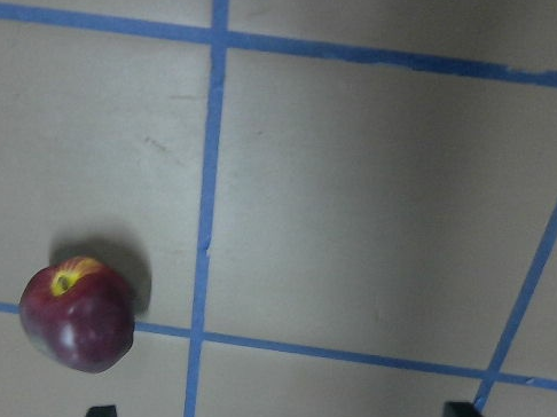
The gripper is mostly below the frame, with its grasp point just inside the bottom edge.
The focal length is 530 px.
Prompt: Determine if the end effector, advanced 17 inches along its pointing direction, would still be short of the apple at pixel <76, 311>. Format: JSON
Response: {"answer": false}

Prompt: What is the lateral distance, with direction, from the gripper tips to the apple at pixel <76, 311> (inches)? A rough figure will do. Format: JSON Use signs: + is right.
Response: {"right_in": -5}

